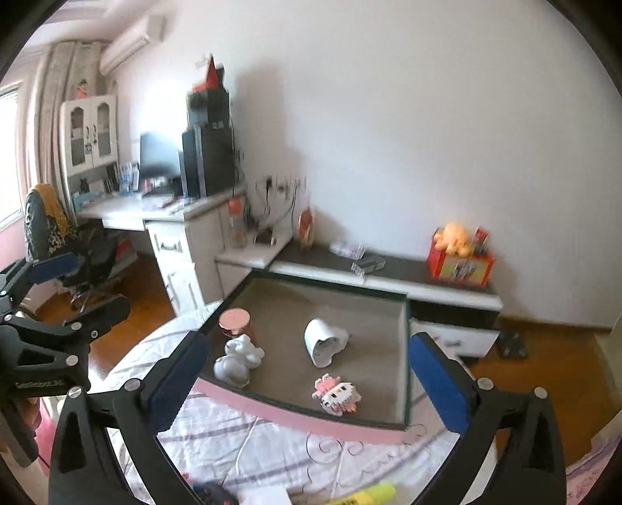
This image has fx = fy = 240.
Verify: the point at (x=208, y=310) has smaller depth from the camera than the point at (x=112, y=352). -> Yes
Tell me the distance from the viewpoint to the point at (x=470, y=235). [mm] -> 1099
Which one is more distant from the lens: the point at (x=275, y=68) or the point at (x=260, y=291)? -> point at (x=275, y=68)
Please tell me whether the point at (x=343, y=128) or the point at (x=241, y=373) is farther from the camera. -> point at (x=343, y=128)
How much distance lies between the point at (x=275, y=68) and the point at (x=260, y=291), point to point in mm? -> 1247
Based on this photo, what's the distance between the point at (x=241, y=373) and the point at (x=112, y=352) in mm? -> 1428
Kindly provide the distance between the point at (x=343, y=128) and the point at (x=208, y=310). [mm] -> 1075
